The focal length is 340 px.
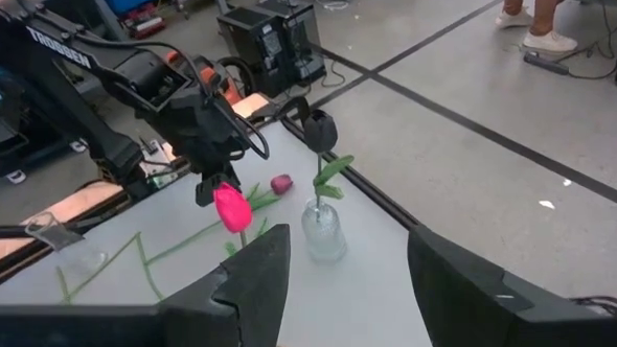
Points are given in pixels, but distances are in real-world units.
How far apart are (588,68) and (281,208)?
2401 millimetres

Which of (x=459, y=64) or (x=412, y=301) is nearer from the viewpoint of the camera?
(x=412, y=301)

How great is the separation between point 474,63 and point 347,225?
223.8 cm

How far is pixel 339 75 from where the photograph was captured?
2.583 meters

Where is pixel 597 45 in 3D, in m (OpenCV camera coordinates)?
(1.928, -0.854, 2.181)

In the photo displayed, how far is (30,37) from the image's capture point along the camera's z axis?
0.473 metres

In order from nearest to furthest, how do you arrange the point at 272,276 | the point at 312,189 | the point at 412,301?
the point at 272,276 → the point at 412,301 → the point at 312,189

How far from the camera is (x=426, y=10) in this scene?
3.032m

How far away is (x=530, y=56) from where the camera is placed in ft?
7.267

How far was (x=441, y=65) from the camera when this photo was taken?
241.4 cm

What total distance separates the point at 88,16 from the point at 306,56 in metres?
1.520

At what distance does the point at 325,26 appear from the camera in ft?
10.571

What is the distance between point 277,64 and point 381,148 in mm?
1013

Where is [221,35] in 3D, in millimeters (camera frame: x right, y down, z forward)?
(-878, -1395, 3443)

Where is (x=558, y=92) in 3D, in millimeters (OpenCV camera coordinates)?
(1503, -486, 1967)

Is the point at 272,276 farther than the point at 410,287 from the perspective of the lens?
No

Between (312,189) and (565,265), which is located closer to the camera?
(312,189)

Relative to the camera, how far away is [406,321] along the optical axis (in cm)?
48.1

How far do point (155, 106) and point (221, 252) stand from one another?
30.1cm

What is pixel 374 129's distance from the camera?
207.2cm

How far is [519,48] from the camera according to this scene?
7.743ft

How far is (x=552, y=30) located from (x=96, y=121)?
286.0 centimetres

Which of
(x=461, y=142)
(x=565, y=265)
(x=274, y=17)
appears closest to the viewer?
(x=565, y=265)
